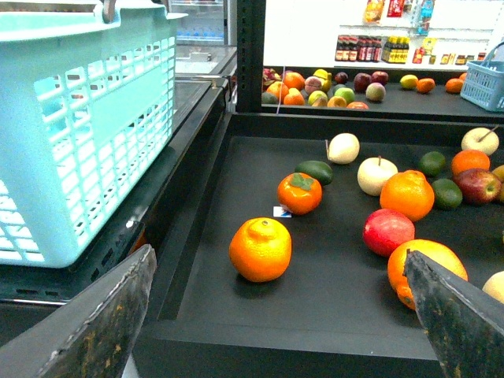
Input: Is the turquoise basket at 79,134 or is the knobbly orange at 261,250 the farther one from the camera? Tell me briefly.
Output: the knobbly orange
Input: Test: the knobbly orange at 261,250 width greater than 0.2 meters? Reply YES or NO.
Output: NO
